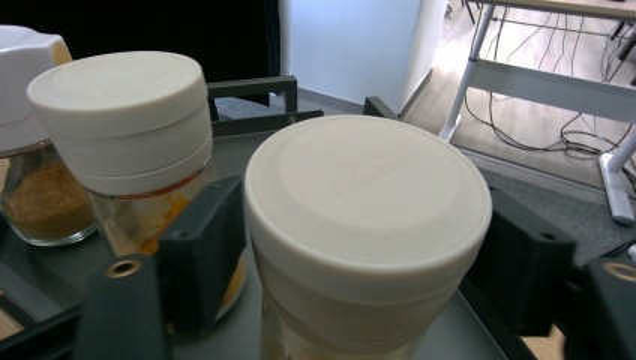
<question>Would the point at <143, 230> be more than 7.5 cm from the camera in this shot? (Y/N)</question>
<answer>Y</answer>
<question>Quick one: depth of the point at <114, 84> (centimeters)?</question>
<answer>roughly 11.0 cm</answer>
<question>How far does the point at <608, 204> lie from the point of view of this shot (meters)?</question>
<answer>roughly 1.365 m</answer>
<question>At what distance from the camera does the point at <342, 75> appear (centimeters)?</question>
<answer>roughly 172.4 cm</answer>
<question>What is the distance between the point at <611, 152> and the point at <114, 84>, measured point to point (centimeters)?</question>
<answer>roughly 205.0 cm</answer>
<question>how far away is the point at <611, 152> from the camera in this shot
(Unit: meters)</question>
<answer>roughly 1.539 m</answer>
